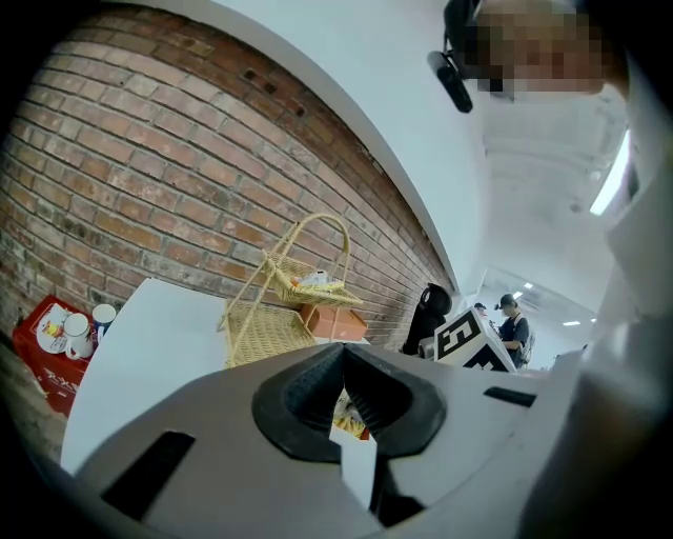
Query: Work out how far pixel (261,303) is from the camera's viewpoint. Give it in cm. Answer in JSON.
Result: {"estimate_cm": 51.1}
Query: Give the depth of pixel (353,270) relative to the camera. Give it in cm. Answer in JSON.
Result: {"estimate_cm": 72.7}
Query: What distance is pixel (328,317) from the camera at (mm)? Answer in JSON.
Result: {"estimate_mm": 548}
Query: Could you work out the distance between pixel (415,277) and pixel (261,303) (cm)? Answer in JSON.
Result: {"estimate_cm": 108.9}
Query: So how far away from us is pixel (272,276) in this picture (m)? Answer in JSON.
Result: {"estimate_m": 0.236}
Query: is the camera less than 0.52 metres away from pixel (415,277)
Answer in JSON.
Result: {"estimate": false}
